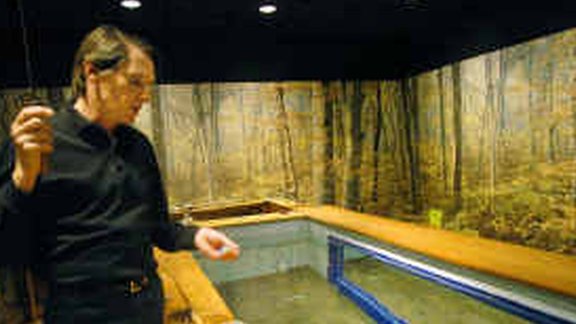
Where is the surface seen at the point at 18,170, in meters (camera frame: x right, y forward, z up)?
(-0.55, 0.69, -0.02)

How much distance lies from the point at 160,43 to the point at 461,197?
13.2 ft

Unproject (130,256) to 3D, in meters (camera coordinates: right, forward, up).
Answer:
(-0.41, 0.88, -0.25)

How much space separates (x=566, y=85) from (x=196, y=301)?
3516 millimetres

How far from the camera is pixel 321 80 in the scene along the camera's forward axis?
15.7 ft

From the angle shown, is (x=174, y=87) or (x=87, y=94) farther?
(x=174, y=87)

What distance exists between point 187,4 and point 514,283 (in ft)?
10.4

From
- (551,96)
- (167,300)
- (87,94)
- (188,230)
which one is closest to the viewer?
(87,94)

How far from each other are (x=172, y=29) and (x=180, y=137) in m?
1.37

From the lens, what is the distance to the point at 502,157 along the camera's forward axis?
3.60 metres

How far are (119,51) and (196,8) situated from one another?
8.07 feet

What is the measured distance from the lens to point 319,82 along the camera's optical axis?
4812mm

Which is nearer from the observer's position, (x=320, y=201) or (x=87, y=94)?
(x=87, y=94)

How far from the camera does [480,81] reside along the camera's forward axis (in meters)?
3.74

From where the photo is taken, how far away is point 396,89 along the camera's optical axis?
505 cm

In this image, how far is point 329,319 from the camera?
9.08ft

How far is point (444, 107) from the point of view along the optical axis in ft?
14.2

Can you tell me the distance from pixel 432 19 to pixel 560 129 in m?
1.71

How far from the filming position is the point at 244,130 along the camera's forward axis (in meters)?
4.57

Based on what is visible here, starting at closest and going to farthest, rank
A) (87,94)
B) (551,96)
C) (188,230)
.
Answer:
1. (87,94)
2. (188,230)
3. (551,96)

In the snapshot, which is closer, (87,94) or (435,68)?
(87,94)

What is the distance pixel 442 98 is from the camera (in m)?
4.33

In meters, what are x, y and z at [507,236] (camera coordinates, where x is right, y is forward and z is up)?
(2.41, 3.62, -0.82)
